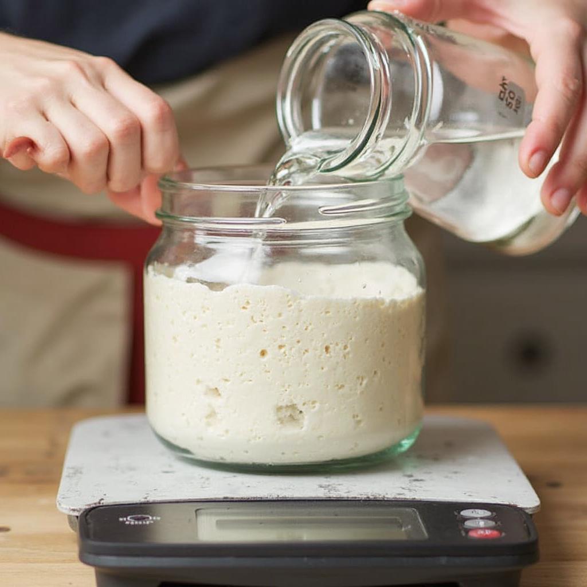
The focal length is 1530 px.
- Can you estimate how wide the bottle neck actually is? A rough figure will do. Don't use digits.
- seven centimetres
- With the gripper opened to 5.6 centimetres, will the glass jar located at x=283, y=324 fit between the fingers?
- no
- Who's farther from the camera here, the scale display screen or the bottle neck?
- the bottle neck
- What is the depth value of the glass jar located at x=283, y=324? A rough figure will do. Don't use digits.
- sixty centimetres
- If you measured the scale display screen with a tape, what would you get along its longest side? A rough figure will do. Don't use digits.
- eight centimetres
